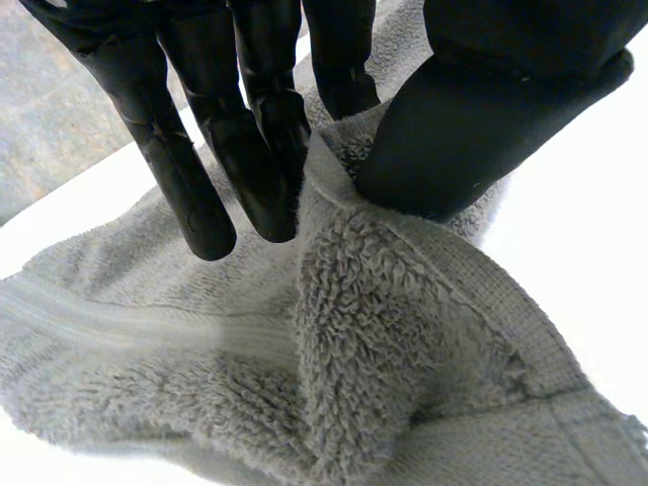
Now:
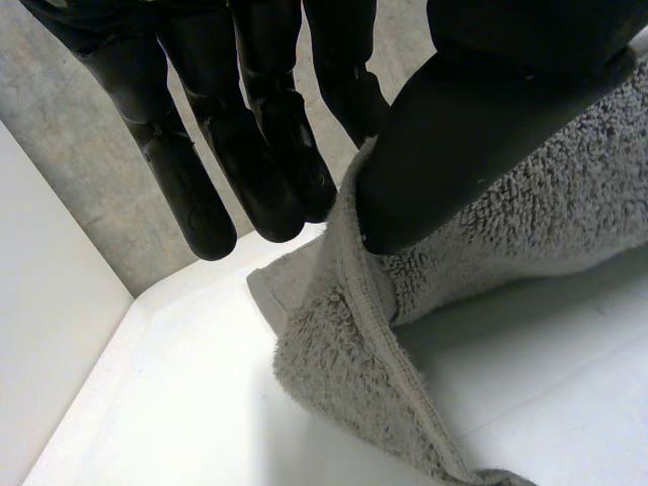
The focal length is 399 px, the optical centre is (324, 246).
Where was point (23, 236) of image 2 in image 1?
out of view
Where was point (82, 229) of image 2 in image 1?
out of view
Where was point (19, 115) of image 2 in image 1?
out of view
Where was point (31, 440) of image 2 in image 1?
out of view
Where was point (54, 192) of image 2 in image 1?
out of view
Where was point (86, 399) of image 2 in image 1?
out of view
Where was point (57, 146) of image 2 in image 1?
out of view
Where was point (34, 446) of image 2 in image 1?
out of view
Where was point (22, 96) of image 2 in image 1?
out of view
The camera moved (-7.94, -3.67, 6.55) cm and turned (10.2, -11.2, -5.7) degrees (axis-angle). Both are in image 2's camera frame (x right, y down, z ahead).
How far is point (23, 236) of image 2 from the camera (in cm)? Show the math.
In image 1: out of view, so can't triangulate
Depth ≈ 48.0 cm
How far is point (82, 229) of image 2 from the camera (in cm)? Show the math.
In image 1: out of view, so can't triangulate
Depth ≈ 63.0 cm
